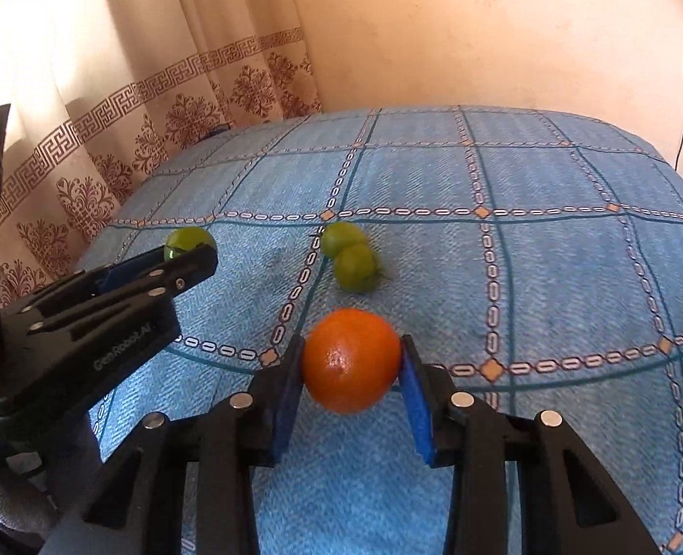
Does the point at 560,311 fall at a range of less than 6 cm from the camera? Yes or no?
no

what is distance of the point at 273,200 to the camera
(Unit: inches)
11.0

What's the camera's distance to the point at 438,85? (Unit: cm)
81.4

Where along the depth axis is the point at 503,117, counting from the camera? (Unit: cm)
32.8

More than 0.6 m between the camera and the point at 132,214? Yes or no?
no

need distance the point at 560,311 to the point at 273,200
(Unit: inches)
10.1

